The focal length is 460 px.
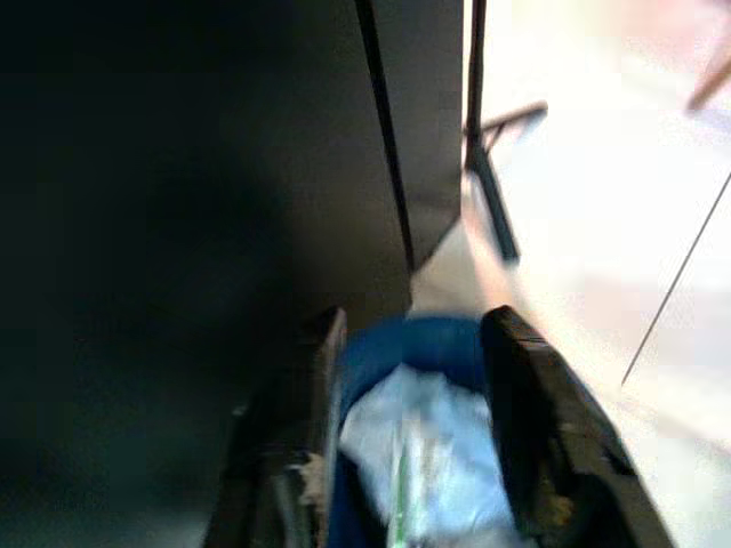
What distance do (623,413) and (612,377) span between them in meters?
0.052

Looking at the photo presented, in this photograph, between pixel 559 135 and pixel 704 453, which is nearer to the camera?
pixel 704 453

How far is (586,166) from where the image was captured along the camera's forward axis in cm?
82.5

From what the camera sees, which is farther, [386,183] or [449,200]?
[449,200]

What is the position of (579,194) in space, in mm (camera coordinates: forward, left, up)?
(807, -370, 127)

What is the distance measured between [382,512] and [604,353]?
408mm

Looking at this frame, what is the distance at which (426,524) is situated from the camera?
48.7cm

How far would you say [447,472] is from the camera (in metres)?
0.497

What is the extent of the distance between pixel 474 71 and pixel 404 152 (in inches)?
8.92

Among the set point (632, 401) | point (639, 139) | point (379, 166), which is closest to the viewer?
point (379, 166)

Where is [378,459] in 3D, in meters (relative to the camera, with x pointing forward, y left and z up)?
(0.510, -0.013, -0.210)

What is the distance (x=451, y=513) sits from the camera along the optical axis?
48.8cm

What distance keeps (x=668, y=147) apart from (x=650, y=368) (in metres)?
0.401

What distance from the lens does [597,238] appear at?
30.30 inches

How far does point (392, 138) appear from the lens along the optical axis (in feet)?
1.625

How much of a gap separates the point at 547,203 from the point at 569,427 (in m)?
0.808

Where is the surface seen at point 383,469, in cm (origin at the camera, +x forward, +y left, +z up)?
(50.7, -1.8, -22.0)

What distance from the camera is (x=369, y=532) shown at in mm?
484

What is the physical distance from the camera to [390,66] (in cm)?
43.1

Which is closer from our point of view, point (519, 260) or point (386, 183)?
point (386, 183)

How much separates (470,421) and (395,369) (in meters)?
0.099

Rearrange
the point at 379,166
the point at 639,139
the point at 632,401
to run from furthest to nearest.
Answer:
the point at 639,139 > the point at 632,401 > the point at 379,166

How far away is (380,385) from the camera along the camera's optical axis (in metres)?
0.522
